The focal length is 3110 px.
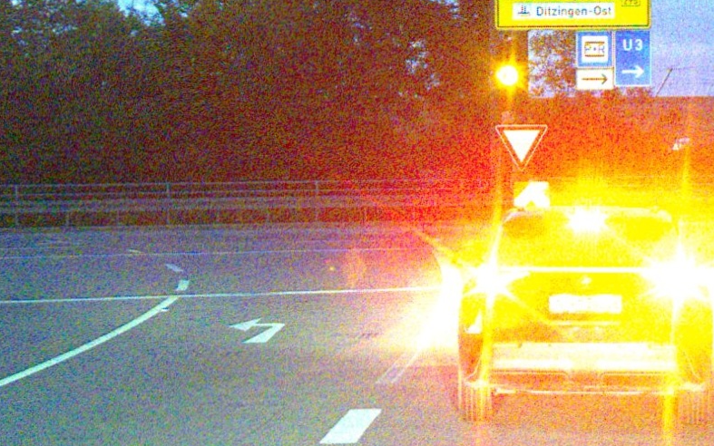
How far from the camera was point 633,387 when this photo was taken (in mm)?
21560

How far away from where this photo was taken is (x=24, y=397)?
88.6ft

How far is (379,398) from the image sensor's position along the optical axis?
83.8 ft

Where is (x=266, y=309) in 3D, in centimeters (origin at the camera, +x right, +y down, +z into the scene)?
(-119, 113, 4090)

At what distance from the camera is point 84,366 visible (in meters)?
31.1

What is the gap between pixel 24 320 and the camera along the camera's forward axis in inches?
1595

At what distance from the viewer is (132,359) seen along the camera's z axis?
1272 inches

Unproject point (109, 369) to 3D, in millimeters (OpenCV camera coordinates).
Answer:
(-2432, 1428, 30701)

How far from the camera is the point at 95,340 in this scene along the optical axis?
36.1 m

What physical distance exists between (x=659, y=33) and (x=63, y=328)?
590 inches

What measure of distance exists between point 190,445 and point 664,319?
134 inches

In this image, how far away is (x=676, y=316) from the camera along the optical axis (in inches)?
843

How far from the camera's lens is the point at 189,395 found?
26542 mm

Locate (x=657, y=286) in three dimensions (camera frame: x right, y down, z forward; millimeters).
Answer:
(2064, 431, 21333)

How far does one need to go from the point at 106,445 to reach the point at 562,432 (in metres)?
3.23
